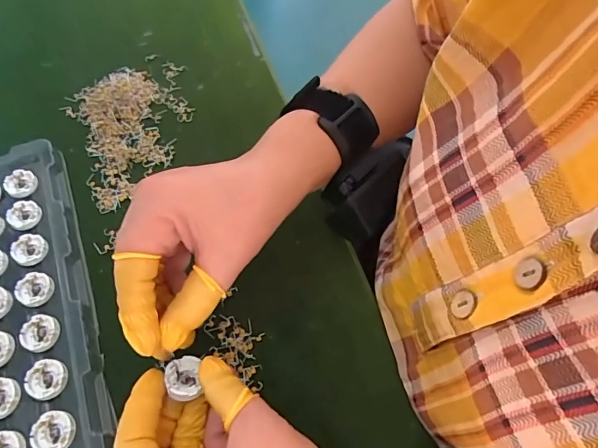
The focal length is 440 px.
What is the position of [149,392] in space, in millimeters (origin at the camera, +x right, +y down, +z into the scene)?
(-74, 84, 212)

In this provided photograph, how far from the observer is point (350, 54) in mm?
308

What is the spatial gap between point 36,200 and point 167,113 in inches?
5.13

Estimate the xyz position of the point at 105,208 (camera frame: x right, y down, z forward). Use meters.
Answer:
(-0.150, -0.012, 0.328)

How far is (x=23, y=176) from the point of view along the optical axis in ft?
1.08

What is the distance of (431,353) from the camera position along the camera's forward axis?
228 millimetres

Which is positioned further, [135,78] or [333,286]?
[135,78]

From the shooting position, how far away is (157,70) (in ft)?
1.34

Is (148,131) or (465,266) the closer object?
(465,266)

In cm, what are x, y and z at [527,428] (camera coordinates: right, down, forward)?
(8.7, 7.8, 17.2)

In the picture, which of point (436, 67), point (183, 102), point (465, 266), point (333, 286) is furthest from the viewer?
point (183, 102)

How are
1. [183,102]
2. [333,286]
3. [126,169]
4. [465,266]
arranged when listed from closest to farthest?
[465,266]
[333,286]
[126,169]
[183,102]

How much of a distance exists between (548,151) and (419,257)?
7.9cm

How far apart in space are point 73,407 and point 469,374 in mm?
221

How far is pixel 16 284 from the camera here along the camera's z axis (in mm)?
285

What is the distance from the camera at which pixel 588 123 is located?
0.547 feet

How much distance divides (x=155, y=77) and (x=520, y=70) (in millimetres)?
315

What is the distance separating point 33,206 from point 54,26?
39.4cm

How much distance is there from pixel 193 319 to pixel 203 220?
51 millimetres

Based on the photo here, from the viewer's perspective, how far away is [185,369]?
23.3 cm

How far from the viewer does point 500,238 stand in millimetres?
190

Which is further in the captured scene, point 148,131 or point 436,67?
point 148,131

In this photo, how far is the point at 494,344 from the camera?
0.620ft
